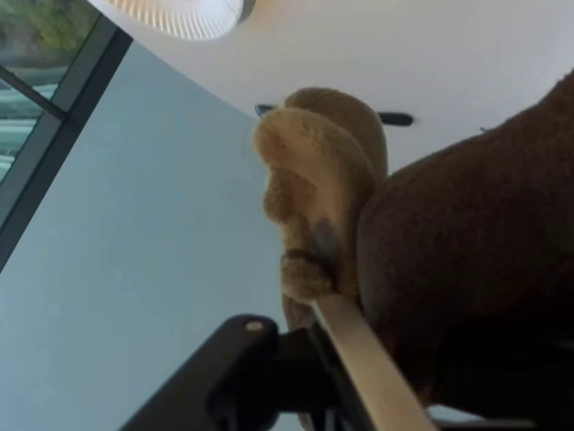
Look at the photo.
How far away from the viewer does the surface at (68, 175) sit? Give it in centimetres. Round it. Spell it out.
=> One hundred fifty-eight centimetres
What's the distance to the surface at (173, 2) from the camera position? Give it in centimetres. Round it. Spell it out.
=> Fifty-five centimetres
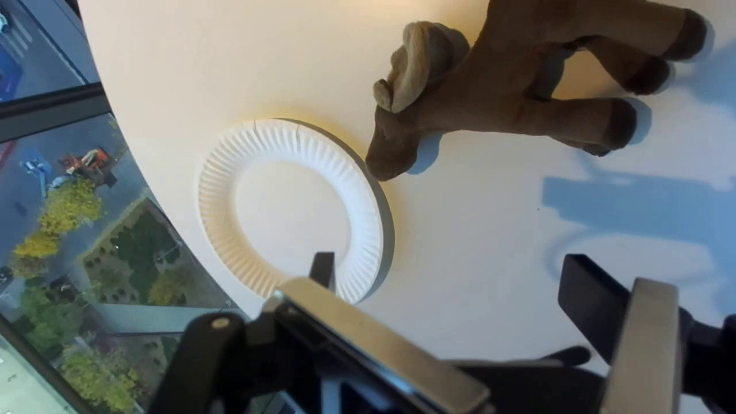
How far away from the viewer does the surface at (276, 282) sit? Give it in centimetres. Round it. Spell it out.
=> Fifty centimetres
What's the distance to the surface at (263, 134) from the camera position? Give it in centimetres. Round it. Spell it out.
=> Forty-one centimetres
